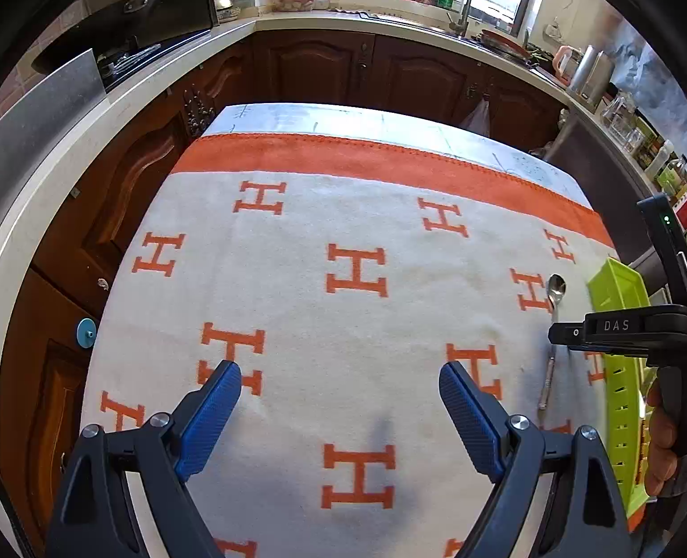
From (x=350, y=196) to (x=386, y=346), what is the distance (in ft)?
0.47

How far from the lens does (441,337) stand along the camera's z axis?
190mm

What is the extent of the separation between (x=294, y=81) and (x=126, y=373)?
0.88 m

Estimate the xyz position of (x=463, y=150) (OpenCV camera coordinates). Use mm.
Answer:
(171, -183, 335)

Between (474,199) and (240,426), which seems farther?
(474,199)

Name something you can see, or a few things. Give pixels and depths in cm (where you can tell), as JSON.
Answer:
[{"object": "tray", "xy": [617, 390]}, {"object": "spoon", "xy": [554, 300], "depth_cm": 21.9}]

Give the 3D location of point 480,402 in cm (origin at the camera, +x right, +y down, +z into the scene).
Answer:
(4.9, 4.3, 8.2)

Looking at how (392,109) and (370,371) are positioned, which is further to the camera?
(392,109)

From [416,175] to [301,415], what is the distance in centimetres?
25.8

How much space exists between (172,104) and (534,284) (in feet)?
1.85

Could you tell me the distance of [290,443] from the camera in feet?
0.47

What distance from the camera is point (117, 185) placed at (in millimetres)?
253

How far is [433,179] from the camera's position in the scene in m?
0.28

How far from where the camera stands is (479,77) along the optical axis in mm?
621

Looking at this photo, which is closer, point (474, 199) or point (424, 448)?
point (424, 448)

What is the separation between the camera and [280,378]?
0.540 feet

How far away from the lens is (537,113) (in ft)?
2.20

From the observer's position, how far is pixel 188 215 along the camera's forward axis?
0.733 ft
